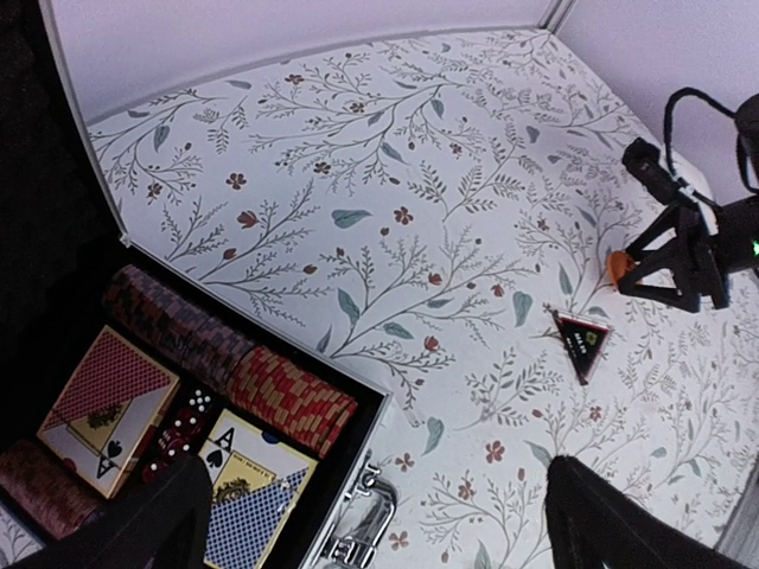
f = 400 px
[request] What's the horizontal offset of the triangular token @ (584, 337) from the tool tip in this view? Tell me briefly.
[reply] 180 mm right to line up with the triangular token @ (584, 337).
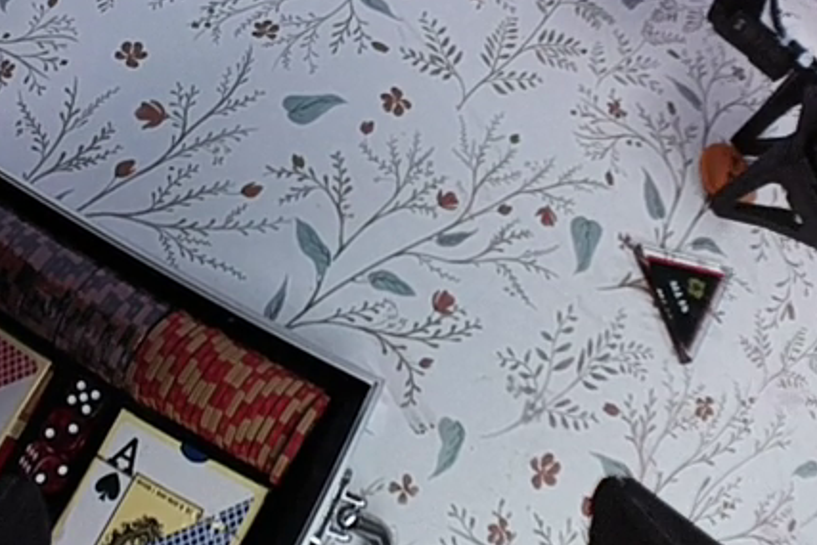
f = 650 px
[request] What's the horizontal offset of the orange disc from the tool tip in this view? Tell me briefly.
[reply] 258 mm right to line up with the orange disc.
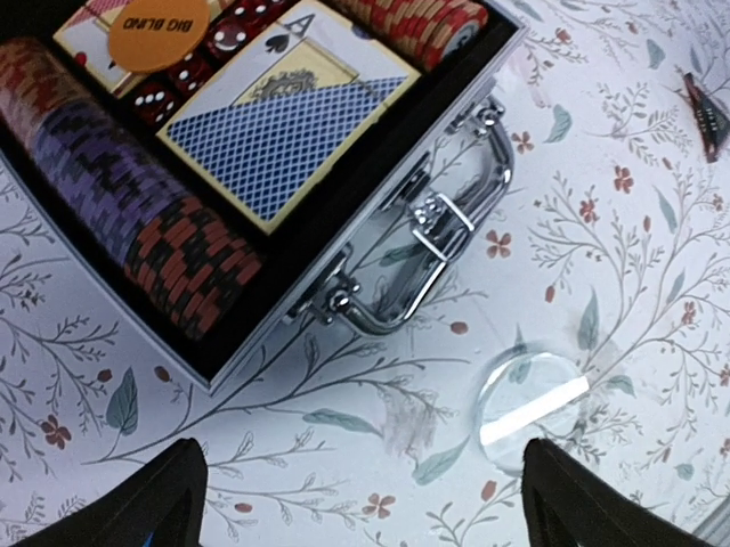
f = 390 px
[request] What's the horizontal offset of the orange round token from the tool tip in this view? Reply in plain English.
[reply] 90 mm left to line up with the orange round token.
